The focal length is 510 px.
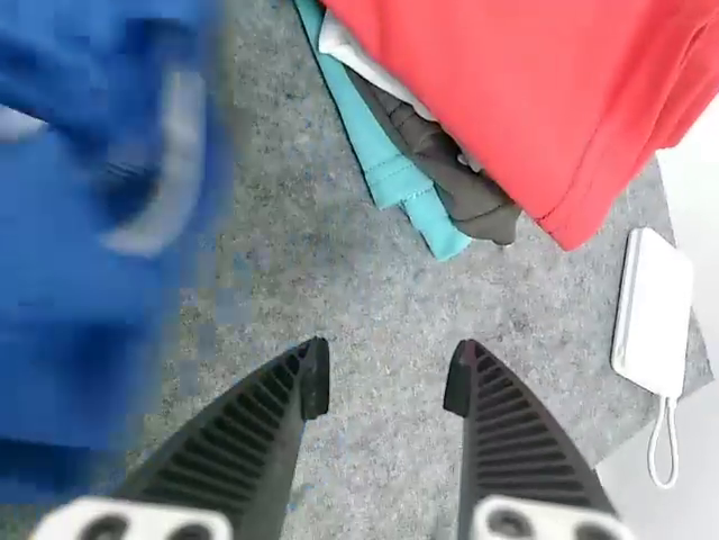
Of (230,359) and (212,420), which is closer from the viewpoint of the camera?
(212,420)

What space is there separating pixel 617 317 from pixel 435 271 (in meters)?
0.151

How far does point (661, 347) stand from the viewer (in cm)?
33.8

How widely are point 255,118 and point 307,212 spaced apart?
1.69 inches

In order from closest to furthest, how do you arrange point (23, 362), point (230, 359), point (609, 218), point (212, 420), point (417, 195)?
point (212, 420)
point (23, 362)
point (230, 359)
point (417, 195)
point (609, 218)

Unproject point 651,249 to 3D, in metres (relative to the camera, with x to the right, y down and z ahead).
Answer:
(0.189, -0.014, 0.342)

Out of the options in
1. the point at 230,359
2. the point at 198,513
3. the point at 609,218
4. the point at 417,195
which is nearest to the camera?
the point at 198,513

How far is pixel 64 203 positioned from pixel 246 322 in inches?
2.87

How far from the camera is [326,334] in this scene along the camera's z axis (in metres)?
0.212

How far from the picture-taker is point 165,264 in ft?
0.597

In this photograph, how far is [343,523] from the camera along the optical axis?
206 mm

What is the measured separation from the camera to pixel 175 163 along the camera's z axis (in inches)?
7.41

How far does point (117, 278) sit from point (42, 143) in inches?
1.92

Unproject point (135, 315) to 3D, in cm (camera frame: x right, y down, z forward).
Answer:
(-8.0, 1.5, 17.5)

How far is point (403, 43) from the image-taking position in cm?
17.4

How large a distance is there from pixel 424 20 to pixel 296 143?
0.241 feet

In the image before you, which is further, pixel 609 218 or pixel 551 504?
pixel 609 218

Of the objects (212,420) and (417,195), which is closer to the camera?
(212,420)

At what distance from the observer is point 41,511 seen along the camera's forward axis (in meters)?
0.153

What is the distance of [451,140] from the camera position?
0.695ft

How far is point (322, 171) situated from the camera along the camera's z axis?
0.221 meters

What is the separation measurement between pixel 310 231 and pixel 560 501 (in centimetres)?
15.4

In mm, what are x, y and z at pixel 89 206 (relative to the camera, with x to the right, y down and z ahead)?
(-94, -21, 170)
